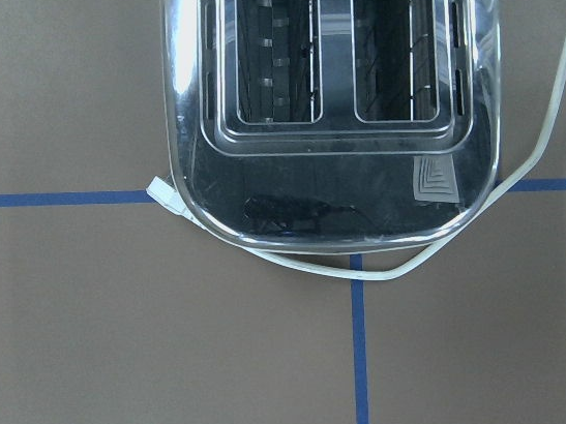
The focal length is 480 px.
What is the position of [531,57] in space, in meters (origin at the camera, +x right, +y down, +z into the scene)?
(0.214, -0.133, 0.417)

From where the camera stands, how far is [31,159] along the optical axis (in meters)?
0.404

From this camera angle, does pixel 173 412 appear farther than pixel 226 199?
Yes

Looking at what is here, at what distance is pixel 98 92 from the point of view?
409mm

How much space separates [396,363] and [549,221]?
17.7cm

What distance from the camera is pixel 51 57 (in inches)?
16.18

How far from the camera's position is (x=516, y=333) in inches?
15.70

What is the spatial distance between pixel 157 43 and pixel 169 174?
113 mm

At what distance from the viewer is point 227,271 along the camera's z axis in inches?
15.72

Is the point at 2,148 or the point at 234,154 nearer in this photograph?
the point at 234,154

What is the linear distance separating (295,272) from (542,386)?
227 mm

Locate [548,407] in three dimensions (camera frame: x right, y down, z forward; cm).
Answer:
(22.2, 16.4, 39.4)

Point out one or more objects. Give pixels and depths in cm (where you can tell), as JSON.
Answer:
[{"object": "chrome toaster", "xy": [335, 100], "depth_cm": 22.1}, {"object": "white cord", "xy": [557, 97]}]

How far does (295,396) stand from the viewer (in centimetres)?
39.2

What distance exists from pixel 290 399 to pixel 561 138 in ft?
1.048

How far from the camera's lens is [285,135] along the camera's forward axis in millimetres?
220

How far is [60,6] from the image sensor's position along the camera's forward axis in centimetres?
41.5
